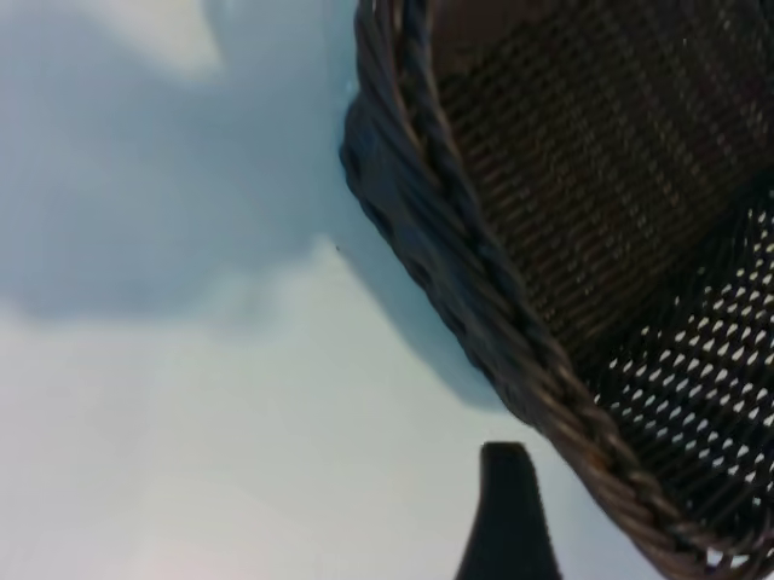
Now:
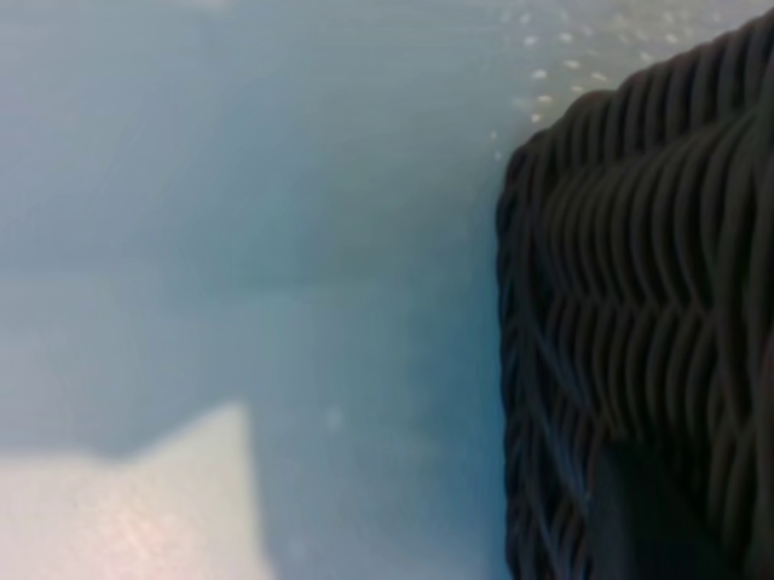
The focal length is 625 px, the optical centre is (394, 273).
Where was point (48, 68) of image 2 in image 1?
out of view
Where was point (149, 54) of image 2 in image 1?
out of view
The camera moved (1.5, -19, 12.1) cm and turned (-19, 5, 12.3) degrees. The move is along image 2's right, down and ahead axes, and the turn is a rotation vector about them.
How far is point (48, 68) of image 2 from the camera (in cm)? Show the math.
Same point in image 1: out of view, so can't triangulate
Estimated depth ≈ 11.0 cm
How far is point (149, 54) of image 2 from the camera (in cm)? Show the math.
Same point in image 1: out of view, so can't triangulate
Estimated depth ≈ 11.8 cm
